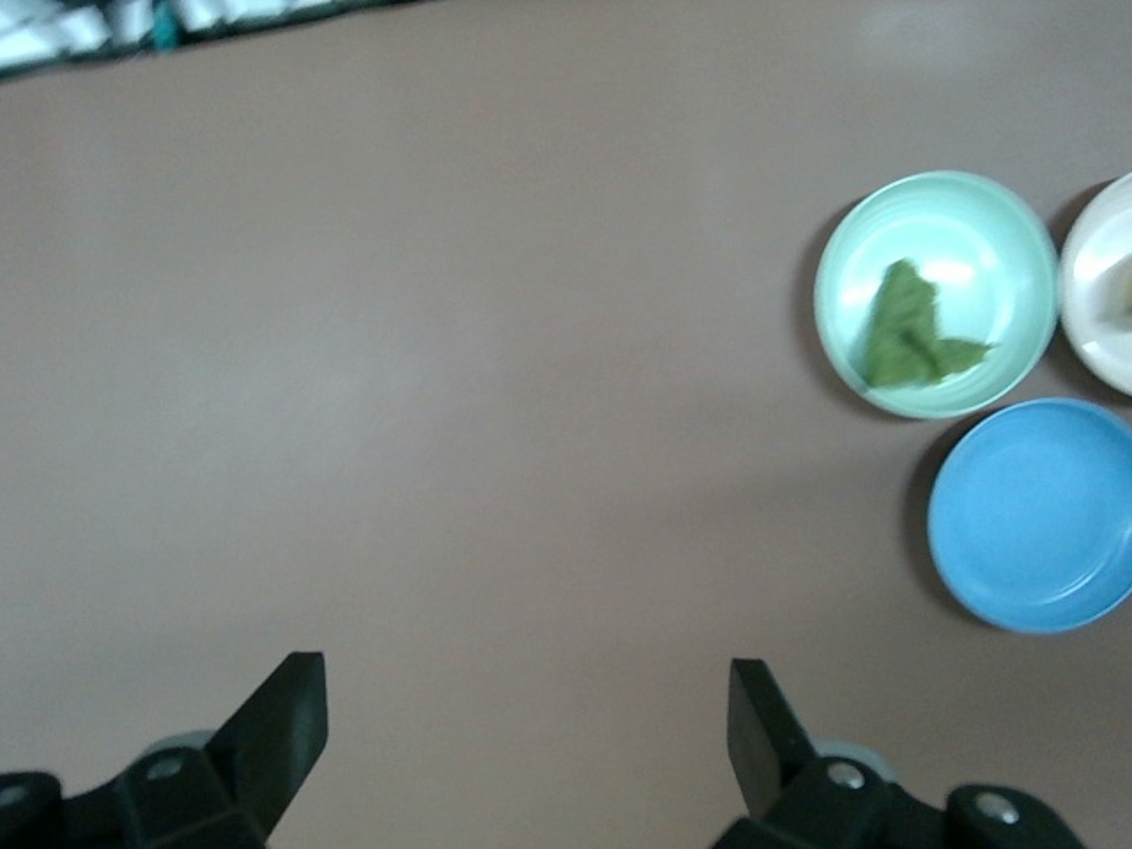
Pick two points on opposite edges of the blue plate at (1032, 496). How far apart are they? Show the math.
Actual span ≈ 19.7 cm
Edges: (1030, 402), (1030, 632)
Span in pixels = 632 - 402 = 230 px
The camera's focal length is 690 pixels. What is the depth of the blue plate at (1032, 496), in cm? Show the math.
Distance from the camera = focal length * actual span / span in pixels = 690 * 19.7 / 230 = 59.1 cm
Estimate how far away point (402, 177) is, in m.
0.572
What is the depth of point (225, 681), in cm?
59.1
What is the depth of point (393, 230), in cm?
57.4
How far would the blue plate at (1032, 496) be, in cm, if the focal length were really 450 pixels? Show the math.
Distance from the camera = focal length * actual span / span in pixels = 450 * 19.7 / 230 = 38.5 cm
